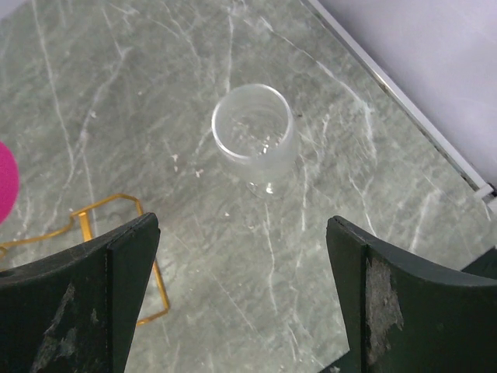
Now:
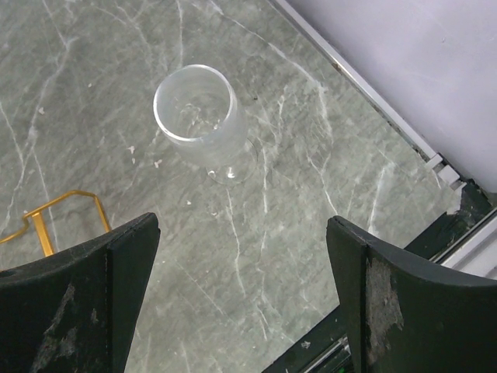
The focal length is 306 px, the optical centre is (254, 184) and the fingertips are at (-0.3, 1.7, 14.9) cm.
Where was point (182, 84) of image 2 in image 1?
[241, 101]
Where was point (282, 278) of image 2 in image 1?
[315, 299]
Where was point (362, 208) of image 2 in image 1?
[403, 234]
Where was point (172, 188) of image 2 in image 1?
[211, 198]
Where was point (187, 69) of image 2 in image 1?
[248, 87]
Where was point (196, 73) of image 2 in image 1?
[257, 92]
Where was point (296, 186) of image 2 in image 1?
[336, 206]
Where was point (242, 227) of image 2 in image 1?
[278, 243]
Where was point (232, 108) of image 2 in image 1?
[290, 128]
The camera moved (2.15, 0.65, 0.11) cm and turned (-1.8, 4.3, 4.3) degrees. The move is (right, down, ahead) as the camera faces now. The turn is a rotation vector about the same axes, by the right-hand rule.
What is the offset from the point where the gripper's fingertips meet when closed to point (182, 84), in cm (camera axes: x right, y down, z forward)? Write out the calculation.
Match in image 1: (241, 101)
Lens distortion: small
Without the rotation = (241, 101) rotated by (1.8, -4.3, -4.3) degrees = (211, 92)
Shift in x = 211 - 182 = 29 px
Pixels from centre = 211 - 254 = -43 px
Depth = (focal length · move right - pixels from centre · move ahead) / shift = (306 · 2.15 - (-43) · 0.11) / 29 = (657.9 - (-4.73)) / 29 = 662.63 / 29 = 22.8 cm
Right of the camera = (x - centre x) · depth / focal length = (182 - 254) · 22.8 / 306 = -5.4 cm
Down from the camera = (y - centre y) · depth / focal length = (84 - 184) · 22.8 / 306 = -7.5 cm
Offset = (right, down, depth) - fingertips = (-5.4, -7.5, 22.8) - (-0.3, 1.7, 14.9) = (-5.1, -9.2, 7.9) cm
Between the fingers? no
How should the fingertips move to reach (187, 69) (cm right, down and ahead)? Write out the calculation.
Match in image 1: (248, 87)
Lens distortion: small
Without the rotation = (248, 87) rotated by (1.8, -4.3, -4.3) degrees = (217, 77)
Shift in x = 217 - 187 = 30 px
Pixels from centre = 217 - 254 = -37 px
Depth = (focal length · move right - pixels from centre · move ahead) / shift = (306 · 2.15 - (-37) · 0.11) / 30 = (657.9 - (-4.07)) / 30 = 661.97 / 30 = 22.1 cm
Right of the camera = (x - centre x) · depth / focal length = (187 - 254) · 22.1 / 306 = -4.8 cm
Down from the camera = (y - centre y) · depth / focal length = (69 - 184) · 22.1 / 306 = -8.3 cm
Offset = (right, down, depth) - fingertips = (-4.8, -8.3, 22.1) - (-0.3, 1.7, 14.9) = (-4.5, -10.0, 7.2) cm
Between the fingers? no
